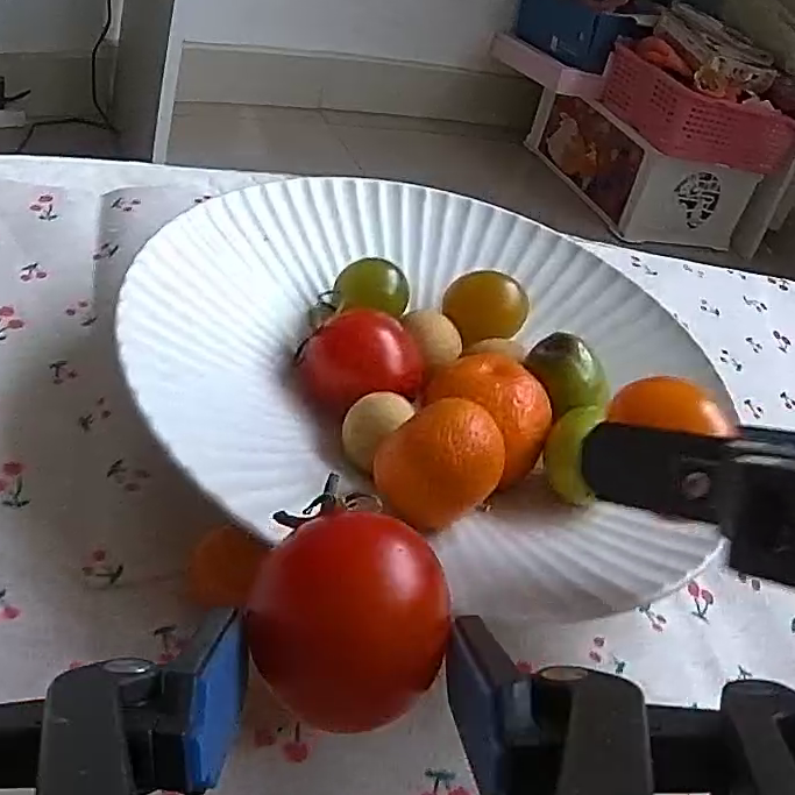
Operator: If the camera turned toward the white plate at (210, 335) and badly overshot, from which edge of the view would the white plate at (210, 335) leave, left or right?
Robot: Right
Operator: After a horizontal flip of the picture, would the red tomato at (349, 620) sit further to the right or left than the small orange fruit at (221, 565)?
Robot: Left
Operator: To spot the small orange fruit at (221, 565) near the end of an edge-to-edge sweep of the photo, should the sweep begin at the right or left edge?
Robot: Right
